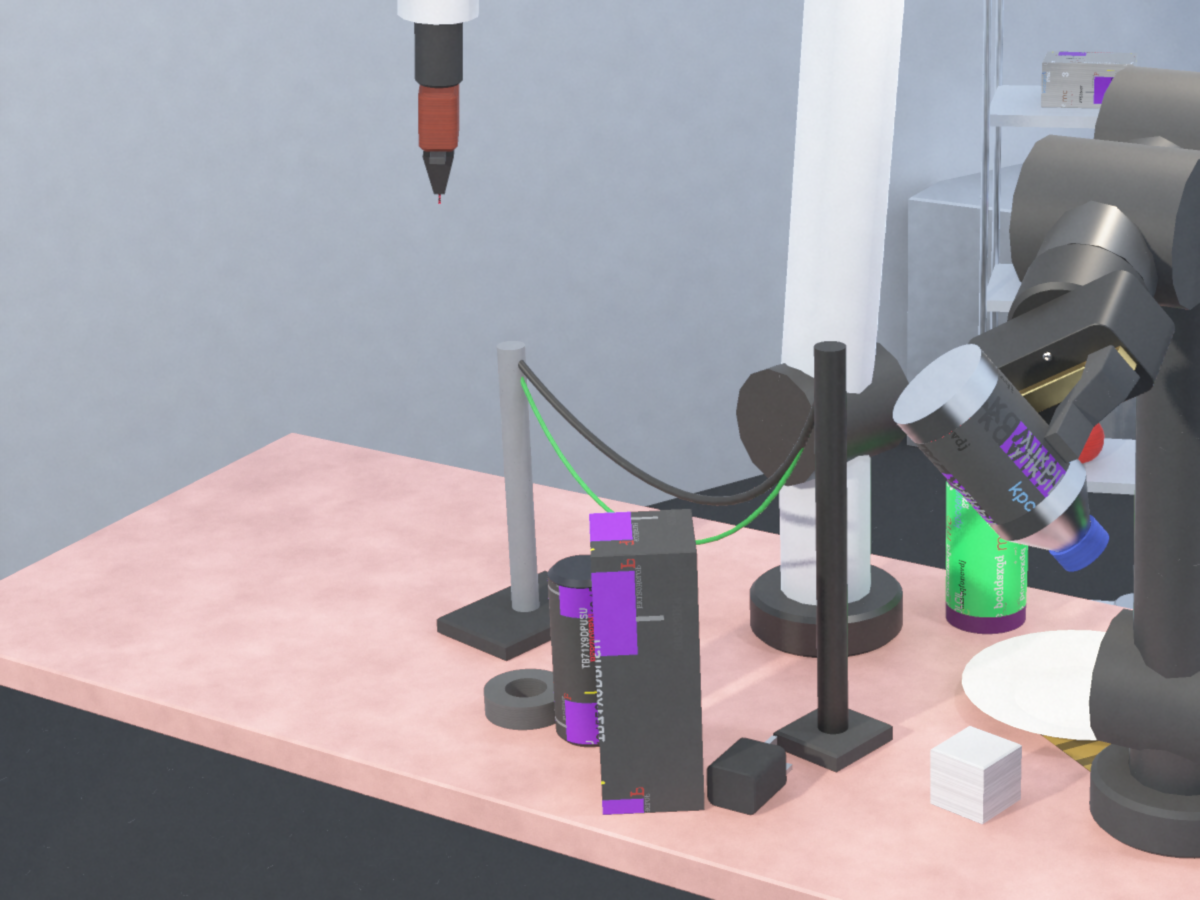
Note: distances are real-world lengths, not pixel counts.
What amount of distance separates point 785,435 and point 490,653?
0.964ft

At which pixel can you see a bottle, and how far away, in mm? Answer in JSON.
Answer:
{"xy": [1000, 456], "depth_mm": 1298}

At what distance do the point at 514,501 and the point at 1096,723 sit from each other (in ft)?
1.73

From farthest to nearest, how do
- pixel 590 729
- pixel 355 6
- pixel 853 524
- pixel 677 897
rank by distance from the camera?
pixel 355 6 → pixel 677 897 → pixel 853 524 → pixel 590 729

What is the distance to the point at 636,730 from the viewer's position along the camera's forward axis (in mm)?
1702

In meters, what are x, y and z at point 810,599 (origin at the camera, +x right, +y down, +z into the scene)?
(0.164, 0.117, 1.946)

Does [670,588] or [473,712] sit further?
[473,712]

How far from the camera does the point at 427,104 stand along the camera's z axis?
2.17 m

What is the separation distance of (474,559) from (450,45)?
1.462 feet

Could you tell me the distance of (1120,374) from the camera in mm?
1326

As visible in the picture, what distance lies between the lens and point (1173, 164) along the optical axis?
4.701 ft

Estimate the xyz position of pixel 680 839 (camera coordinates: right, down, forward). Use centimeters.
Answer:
(5.5, 26.4, 169.2)

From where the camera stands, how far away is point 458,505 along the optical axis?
2.25 m

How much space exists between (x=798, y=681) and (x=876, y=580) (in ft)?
0.42

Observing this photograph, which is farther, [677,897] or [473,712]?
[677,897]

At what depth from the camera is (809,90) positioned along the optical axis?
1.79 m

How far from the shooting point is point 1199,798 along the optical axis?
1643 mm

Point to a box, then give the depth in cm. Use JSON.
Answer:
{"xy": [647, 661], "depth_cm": 168.3}

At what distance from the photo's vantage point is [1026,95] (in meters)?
3.61
